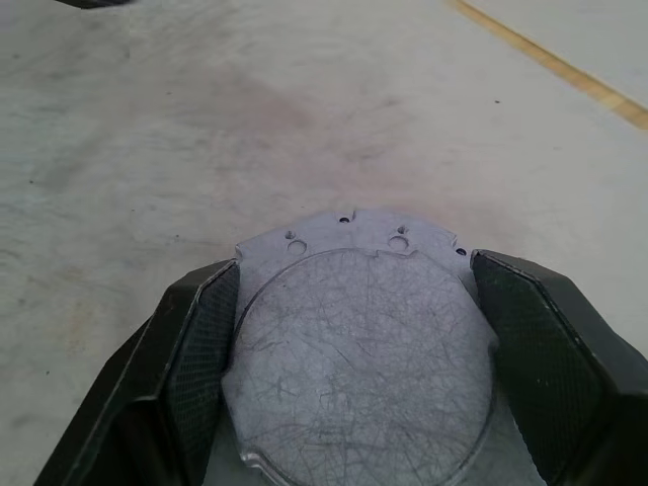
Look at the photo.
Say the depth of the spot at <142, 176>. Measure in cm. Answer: 14.5
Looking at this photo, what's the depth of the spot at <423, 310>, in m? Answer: 0.091
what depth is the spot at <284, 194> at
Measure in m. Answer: 0.141
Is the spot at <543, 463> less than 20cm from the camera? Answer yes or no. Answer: Yes.
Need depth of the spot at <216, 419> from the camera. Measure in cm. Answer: 7.9
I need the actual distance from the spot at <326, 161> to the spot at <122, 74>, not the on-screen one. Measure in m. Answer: 0.116
